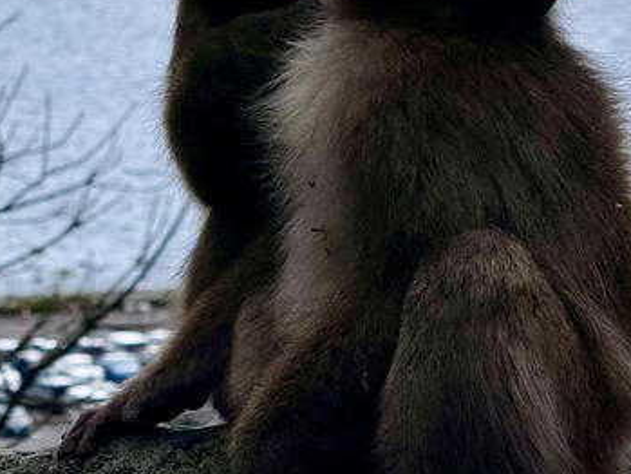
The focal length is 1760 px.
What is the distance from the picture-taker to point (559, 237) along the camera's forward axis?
3430mm

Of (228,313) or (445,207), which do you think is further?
(228,313)

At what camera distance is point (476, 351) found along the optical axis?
10.4 feet

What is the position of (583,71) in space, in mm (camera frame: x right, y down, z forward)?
(549, -340, 3611)

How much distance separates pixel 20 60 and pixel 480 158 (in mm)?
67780

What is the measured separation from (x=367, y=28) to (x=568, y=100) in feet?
1.40

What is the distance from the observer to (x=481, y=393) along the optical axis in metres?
3.17

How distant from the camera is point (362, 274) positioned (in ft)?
11.0

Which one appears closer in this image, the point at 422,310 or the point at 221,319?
the point at 422,310

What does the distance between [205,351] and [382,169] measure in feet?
2.71

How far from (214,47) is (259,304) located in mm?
570

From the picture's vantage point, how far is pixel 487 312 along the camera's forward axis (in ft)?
10.5

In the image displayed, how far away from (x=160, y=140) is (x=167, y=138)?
242 mm

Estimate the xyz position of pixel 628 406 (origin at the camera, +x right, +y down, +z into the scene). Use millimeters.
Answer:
(627, 338, 3559)

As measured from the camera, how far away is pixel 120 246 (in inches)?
1733

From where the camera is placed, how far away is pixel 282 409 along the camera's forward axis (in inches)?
133

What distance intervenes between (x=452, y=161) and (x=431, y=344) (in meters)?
0.38

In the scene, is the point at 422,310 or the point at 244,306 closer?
the point at 422,310

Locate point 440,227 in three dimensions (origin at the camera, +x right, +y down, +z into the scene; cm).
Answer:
(23, -2, 330)

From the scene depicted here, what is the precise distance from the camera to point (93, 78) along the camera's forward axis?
65341 mm

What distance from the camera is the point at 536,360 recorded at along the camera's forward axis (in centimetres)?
322
